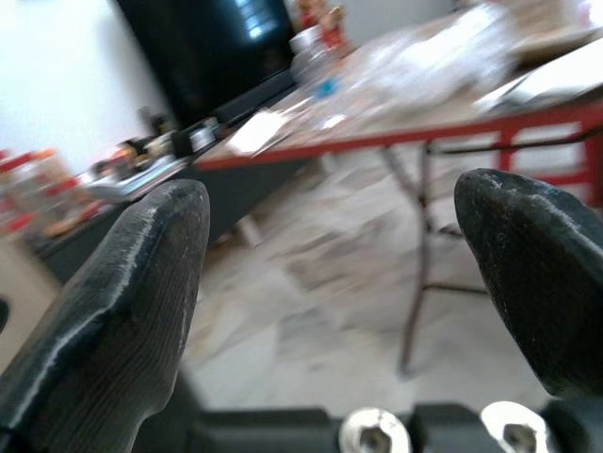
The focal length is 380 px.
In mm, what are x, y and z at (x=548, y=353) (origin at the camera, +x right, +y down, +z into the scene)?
(45, 24, 68)

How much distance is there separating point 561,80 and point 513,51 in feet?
0.50

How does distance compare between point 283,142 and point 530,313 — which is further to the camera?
point 283,142

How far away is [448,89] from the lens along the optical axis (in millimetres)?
471

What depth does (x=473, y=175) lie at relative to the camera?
9.2 centimetres

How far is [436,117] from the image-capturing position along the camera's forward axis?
447mm

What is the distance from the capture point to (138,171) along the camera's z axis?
1.32m

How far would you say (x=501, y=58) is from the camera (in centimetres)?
45.1

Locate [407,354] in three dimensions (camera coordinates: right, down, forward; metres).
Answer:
(0.274, 0.341, 0.969)

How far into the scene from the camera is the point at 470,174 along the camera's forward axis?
0.09 meters

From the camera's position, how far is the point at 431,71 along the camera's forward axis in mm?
463

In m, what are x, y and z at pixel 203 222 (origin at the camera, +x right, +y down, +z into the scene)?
(-0.023, 0.000, 0.089)

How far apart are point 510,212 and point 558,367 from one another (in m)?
0.03

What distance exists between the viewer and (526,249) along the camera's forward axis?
7.0 cm

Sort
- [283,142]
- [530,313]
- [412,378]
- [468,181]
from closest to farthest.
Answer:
[530,313]
[468,181]
[283,142]
[412,378]

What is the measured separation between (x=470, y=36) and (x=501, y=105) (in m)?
0.11

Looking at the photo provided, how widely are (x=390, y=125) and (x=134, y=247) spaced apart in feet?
1.51

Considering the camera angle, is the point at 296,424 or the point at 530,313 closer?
the point at 296,424

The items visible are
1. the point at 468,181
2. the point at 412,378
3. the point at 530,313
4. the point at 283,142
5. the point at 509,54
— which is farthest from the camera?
the point at 412,378

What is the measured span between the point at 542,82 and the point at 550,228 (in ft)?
1.19

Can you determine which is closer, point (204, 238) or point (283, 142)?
point (204, 238)

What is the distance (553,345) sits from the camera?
6.6 cm
